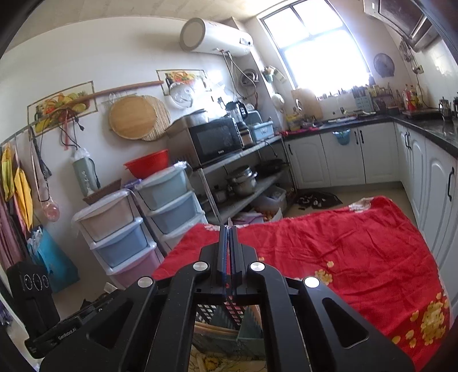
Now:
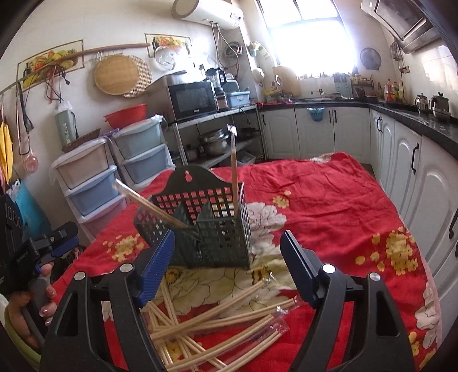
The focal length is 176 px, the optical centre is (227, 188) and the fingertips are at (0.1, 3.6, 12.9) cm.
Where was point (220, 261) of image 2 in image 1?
[261, 355]
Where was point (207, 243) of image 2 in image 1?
[248, 346]
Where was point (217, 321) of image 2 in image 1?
out of view
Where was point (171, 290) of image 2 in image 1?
out of view
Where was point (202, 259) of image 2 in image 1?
[241, 352]
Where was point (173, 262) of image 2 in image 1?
[212, 350]
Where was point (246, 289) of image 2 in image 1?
out of view
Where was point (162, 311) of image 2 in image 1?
out of view
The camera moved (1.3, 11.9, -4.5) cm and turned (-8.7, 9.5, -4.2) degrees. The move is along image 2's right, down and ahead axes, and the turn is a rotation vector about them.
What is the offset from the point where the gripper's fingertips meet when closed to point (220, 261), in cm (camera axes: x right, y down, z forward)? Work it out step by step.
In image 1: (261, 355)
Lens distortion: too large to triangulate
Depth by eye ~ 26.5 cm
Right of the camera ~ -1.0 cm
Down from the camera ~ 11.6 cm
From the fingertips = (right, down, depth) - fingertips = (-1.0, 11.6, 26.5) - (0.1, 3.6, 12.9) = (-1.1, 8.0, 13.6) cm
Between the fingers? no
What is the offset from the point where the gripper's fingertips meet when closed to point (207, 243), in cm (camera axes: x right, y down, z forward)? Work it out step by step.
In image 1: (248, 346)
Lens distortion: too large to triangulate
Depth by eye ~ 24.9 cm
Right of the camera ~ -2.9 cm
Down from the camera ~ 8.1 cm
From the fingertips = (right, down, depth) - fingertips = (-2.9, 8.1, 24.9) - (0.1, 3.6, 12.9) = (-3.0, 4.5, 12.0) cm
Between the fingers? no
